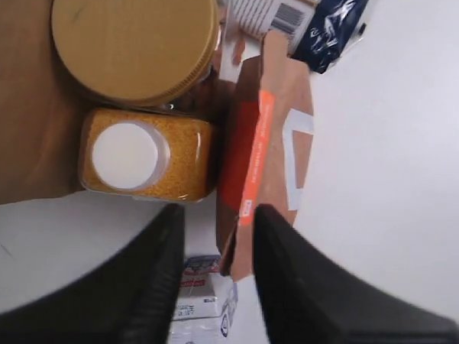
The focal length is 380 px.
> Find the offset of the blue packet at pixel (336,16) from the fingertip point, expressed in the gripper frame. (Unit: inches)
Approximately 4.1 in to the right, 2.5 in up and 9.3 in forward.
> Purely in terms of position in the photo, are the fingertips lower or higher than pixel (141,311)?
The fingertips are higher in the photo.
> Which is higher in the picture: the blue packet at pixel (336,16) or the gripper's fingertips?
The blue packet at pixel (336,16) is higher in the picture.
